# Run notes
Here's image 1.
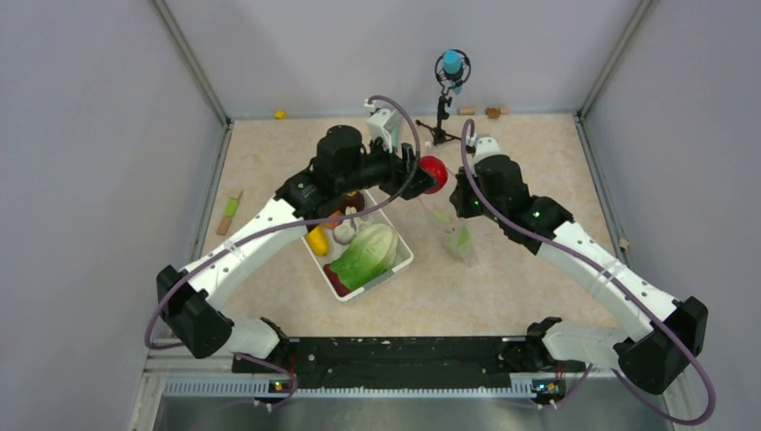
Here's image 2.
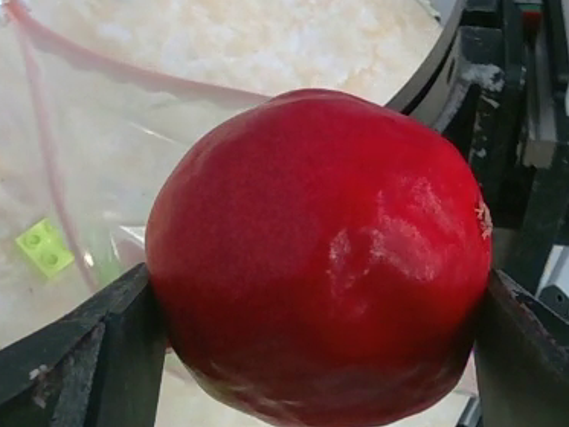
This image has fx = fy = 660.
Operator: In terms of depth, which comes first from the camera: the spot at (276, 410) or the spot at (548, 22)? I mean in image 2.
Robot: the spot at (276, 410)
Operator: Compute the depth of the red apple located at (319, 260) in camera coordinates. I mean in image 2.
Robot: ~11.1cm
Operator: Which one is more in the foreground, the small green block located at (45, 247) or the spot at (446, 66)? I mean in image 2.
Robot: the spot at (446, 66)
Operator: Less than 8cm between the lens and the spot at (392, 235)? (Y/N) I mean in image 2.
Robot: N
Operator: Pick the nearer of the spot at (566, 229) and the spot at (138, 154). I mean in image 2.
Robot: the spot at (566, 229)
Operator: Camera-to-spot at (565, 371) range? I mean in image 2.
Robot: ~8.6cm
